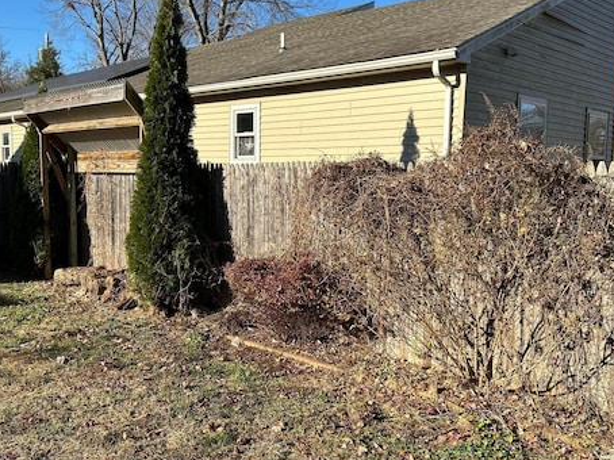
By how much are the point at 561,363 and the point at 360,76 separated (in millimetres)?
6241

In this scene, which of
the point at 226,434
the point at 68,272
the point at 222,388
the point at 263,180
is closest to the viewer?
the point at 226,434

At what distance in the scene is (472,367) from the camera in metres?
4.36

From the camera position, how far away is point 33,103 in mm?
8338

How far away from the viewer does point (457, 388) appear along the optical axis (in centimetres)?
442

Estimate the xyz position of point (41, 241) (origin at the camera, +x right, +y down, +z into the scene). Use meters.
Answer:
(-4.19, 0.18, 9.09)

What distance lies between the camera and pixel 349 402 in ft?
14.1

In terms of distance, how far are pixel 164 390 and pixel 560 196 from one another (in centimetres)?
312

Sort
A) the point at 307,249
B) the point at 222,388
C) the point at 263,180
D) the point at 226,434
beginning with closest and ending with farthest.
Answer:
1. the point at 226,434
2. the point at 222,388
3. the point at 307,249
4. the point at 263,180

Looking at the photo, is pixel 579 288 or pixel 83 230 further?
pixel 83 230

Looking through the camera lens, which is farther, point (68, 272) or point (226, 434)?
point (68, 272)

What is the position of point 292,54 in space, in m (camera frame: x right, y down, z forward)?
(-0.28, -3.40, 11.49)

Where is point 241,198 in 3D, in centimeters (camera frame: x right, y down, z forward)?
(-79, -38, 705)

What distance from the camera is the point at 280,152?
10742 mm

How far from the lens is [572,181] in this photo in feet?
12.5

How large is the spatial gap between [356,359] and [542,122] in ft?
24.4

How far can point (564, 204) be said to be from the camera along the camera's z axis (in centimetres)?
376

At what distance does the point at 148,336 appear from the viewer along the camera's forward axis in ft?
19.9

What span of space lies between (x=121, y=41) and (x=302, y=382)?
32966 millimetres

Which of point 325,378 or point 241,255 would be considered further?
point 241,255

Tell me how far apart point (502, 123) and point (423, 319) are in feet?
4.87

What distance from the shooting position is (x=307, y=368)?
5085 millimetres

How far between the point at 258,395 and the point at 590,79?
35.3 feet
